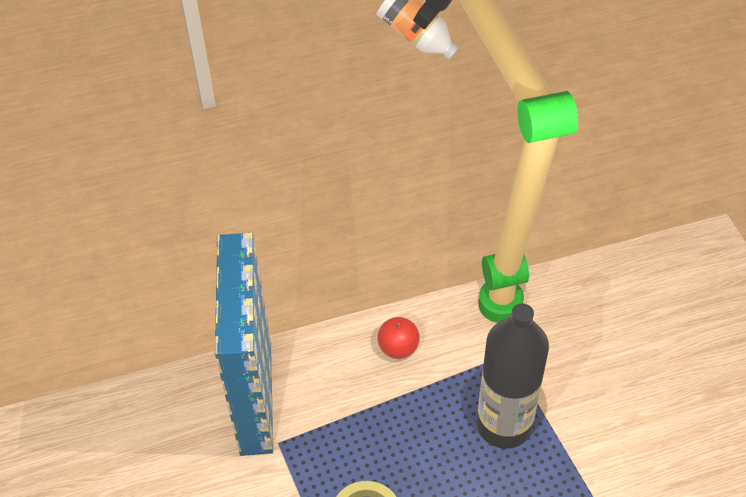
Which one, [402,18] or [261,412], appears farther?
[402,18]

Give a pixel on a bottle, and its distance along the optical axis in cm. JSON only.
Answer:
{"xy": [511, 379], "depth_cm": 153.0}

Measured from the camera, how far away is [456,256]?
9.831 feet

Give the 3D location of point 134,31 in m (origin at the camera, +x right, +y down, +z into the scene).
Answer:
(-0.782, -0.713, 3.582)

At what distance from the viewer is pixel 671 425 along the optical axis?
1717mm

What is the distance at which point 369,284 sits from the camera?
9.658ft

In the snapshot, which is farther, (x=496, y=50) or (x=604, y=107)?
(x=604, y=107)

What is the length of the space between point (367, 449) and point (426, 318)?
265 mm

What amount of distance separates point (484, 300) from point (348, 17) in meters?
1.99

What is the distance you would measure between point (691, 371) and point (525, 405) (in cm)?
34.7

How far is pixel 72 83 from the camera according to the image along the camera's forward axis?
3437 millimetres

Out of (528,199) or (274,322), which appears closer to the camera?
(528,199)

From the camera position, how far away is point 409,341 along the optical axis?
1757 mm

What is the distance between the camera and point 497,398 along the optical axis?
1585 mm

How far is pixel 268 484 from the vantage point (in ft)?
5.46

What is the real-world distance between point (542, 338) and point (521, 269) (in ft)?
0.83

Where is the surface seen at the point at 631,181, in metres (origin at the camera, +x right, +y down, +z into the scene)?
(0.746, -0.194, 3.153)

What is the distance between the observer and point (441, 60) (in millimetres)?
3475
